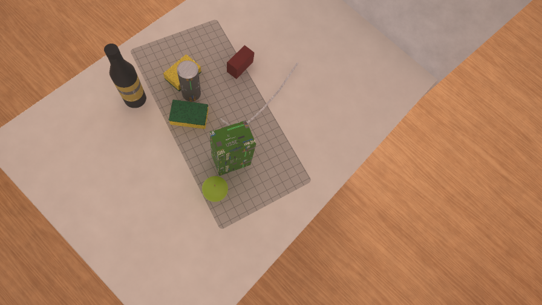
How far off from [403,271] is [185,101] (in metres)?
1.484

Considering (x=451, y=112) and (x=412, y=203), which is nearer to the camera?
(x=412, y=203)

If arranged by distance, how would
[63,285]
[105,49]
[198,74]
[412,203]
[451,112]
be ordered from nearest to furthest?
[105,49], [198,74], [63,285], [412,203], [451,112]

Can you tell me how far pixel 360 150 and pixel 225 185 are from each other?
408 millimetres

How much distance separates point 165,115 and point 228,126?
0.859ft

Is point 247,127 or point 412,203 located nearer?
point 247,127

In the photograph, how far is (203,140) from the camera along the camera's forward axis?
980 mm

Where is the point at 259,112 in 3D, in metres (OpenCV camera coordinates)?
(-0.034, -0.114, 1.023)

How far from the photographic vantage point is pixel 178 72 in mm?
890

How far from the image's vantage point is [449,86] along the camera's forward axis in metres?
2.274

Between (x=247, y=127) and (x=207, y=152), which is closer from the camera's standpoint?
(x=247, y=127)

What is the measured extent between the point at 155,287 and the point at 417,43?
3.356 feet

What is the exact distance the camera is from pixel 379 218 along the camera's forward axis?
192.7 cm

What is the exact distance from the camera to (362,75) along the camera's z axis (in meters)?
1.118

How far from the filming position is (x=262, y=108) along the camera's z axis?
1029 mm

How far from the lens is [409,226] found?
193.6 cm

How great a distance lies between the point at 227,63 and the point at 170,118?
0.227 meters

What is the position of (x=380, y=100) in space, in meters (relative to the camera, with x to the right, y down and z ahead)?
(0.338, -0.162, 1.097)

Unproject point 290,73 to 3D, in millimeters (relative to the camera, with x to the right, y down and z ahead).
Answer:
(60, -240, 1079)

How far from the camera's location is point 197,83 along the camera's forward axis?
93.7cm

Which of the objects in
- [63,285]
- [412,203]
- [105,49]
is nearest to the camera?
[105,49]

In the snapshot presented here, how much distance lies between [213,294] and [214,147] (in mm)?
357

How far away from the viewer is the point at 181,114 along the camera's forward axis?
96.2cm
